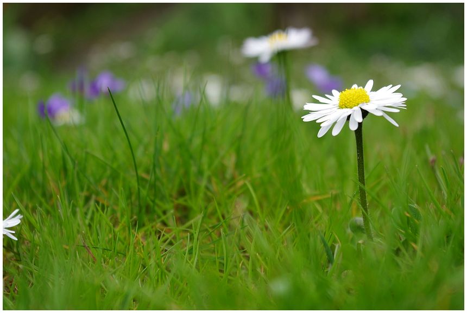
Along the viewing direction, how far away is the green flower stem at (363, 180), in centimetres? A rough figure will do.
17
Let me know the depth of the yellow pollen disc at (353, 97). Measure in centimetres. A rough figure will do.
17
